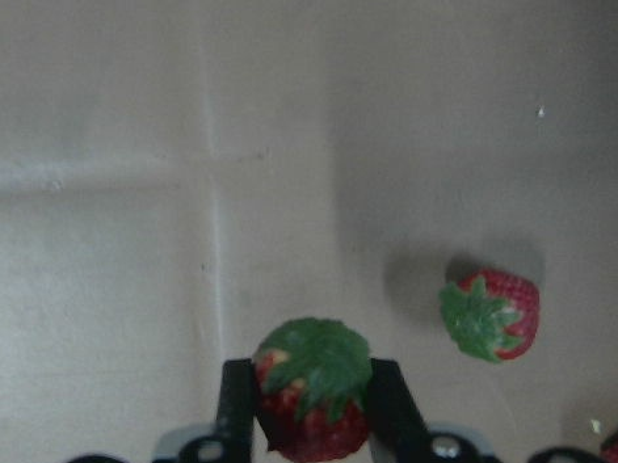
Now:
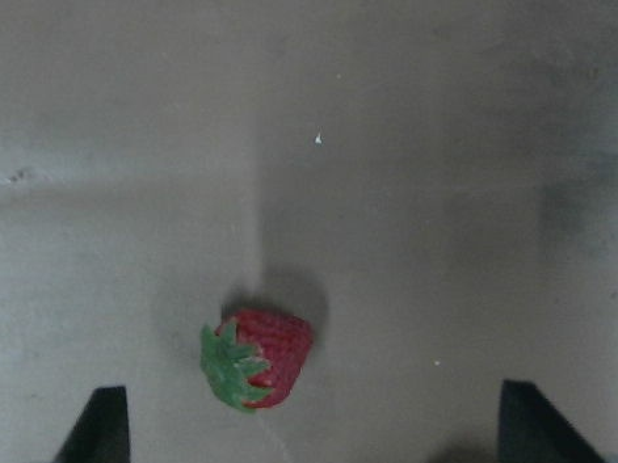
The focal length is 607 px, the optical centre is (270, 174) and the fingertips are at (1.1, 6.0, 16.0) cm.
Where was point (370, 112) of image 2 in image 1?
[589, 85]
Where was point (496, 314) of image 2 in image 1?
out of view
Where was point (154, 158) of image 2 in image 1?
[388, 133]
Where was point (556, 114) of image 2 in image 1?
out of view
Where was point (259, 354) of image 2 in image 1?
[512, 306]
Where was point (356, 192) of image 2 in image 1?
[574, 161]
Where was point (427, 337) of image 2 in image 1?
out of view
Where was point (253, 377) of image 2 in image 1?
[508, 326]
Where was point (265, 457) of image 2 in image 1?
[487, 411]
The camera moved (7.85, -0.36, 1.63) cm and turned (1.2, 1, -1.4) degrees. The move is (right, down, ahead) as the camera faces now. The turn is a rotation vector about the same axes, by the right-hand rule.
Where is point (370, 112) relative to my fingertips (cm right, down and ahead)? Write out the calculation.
Match in image 1: (589, 85)
Lens distortion: small
Corrected for the turn = (589, 85) rotated by (-1.2, -1, 1.4) degrees = (577, 106)
Parallax in x = 577 - 370 = 207 px
Pixels from centre = 577 - 270 = 307 px
Depth = (focal length * move right - pixels from centre * move ahead) / parallax = (607 * 7.85 - 307 * 1.63) / 207 = (4764.95 - 500.41) / 207 = 4264.54 / 207 = 20.6 cm
Right of the camera = (x - centre x) * depth / focal length = (370 - 270) * 20.6 / 607 = 3.4 cm
Down from the camera = (y - centre y) * depth / focal length = (112 - 174) * 20.6 / 607 = -2.1 cm
Offset = (right, down, depth) - fingertips = (3.4, -2.1, 20.6) - (1.1, 6.0, 16.0) = (2.3, -8.1, 4.6) cm
Would closing now pinch that exact spot? no
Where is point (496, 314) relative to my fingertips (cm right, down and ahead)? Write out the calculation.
Match in image 1: out of view, so can't triangulate
Depth by eye ≈ 21.4 cm
Right of the camera = (x - centre x) * depth / focal length = (496 - 270) * 21.4 / 607 = 8.0 cm
Down from the camera = (y - centre y) * depth / focal length = (314 - 174) * 21.4 / 607 = 4.9 cm
Offset = (right, down, depth) - fingertips = (8.0, 4.9, 21.4) - (1.1, 6.0, 16.0) = (6.9, -1.1, 5.4) cm
Would closing now pinch that exact spot? no
